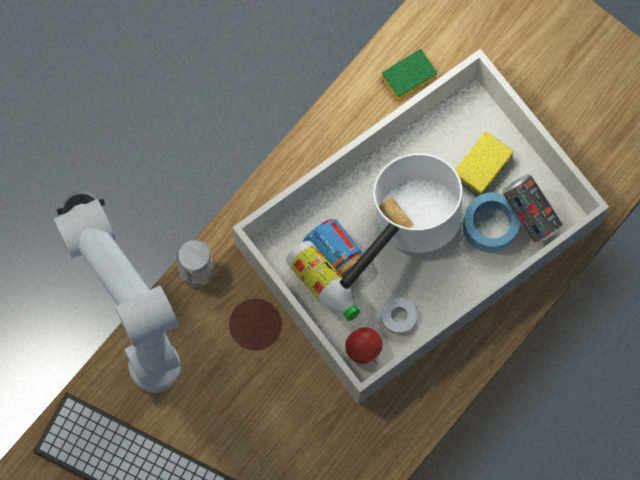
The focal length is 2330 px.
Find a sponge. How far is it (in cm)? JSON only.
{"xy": [409, 74], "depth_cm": 461.0}
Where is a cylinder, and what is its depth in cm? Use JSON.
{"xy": [395, 213], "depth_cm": 448.9}
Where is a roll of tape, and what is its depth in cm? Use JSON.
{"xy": [482, 240], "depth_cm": 450.2}
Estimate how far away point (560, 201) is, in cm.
457.5
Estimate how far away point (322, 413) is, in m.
4.463
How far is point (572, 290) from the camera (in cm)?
524.6
